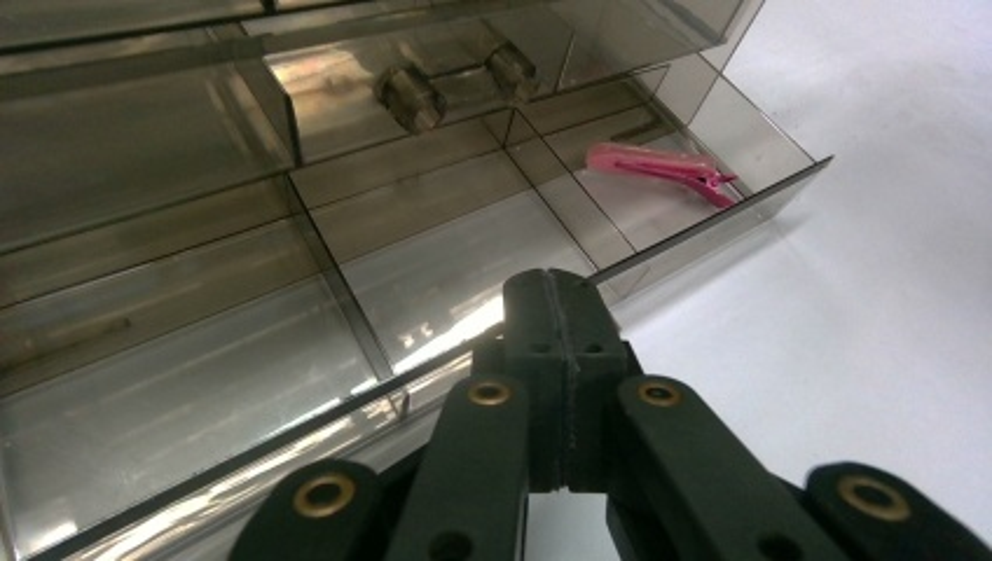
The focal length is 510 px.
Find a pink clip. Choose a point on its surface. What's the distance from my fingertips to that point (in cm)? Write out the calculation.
Where the fingertips would meet: pixel (539, 314), depth ≈ 11.4 cm
Pink clip: pixel (686, 169), depth ≈ 18.5 cm
Forward = object depth - fingertip depth = 18.5 - 11.4 = 7.1 cm
Right of the fingertips ≈ 6.0 cm
Down from the fingertips ≈ -4.8 cm
Total distance = √(forward² + right² + down²) = √(7.1² + 6.0² + (-4.8)²) = 10.5 cm
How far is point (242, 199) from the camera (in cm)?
14.4
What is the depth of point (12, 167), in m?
0.076
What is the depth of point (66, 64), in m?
0.071
